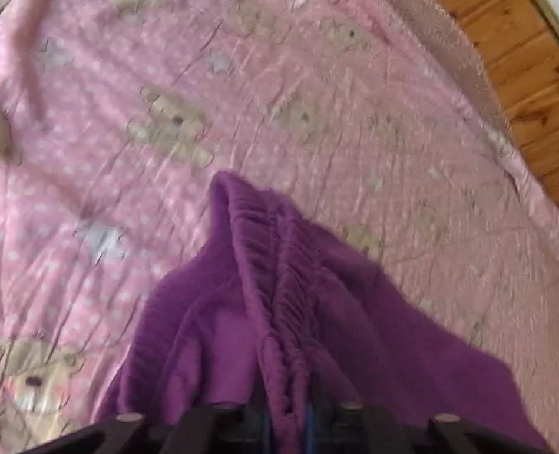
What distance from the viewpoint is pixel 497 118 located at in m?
0.615

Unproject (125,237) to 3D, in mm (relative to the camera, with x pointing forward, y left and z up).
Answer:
(211, 77, -4)

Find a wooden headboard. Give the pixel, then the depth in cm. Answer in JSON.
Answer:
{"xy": [538, 69], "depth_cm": 54.5}

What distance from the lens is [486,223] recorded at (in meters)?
0.536

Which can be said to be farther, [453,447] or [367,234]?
[367,234]

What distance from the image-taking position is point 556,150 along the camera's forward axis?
0.651 meters

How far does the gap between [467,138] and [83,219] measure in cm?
57.0

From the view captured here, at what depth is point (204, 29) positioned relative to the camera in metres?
0.327

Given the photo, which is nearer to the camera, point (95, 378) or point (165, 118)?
point (95, 378)

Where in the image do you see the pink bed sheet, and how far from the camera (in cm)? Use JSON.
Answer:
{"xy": [108, 92], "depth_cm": 24.2}

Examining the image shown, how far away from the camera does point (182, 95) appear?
28.1cm

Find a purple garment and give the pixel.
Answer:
[220, 322]

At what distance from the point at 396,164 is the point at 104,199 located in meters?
0.303

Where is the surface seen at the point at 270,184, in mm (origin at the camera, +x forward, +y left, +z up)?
(300, 6, 29)

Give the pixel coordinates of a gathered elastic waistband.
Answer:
[278, 275]

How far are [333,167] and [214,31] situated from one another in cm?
15.1

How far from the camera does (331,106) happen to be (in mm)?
398

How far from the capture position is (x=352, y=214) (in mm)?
348

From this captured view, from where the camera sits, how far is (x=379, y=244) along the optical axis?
1.169 feet

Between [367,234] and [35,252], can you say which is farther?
[367,234]

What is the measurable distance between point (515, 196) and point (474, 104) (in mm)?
191
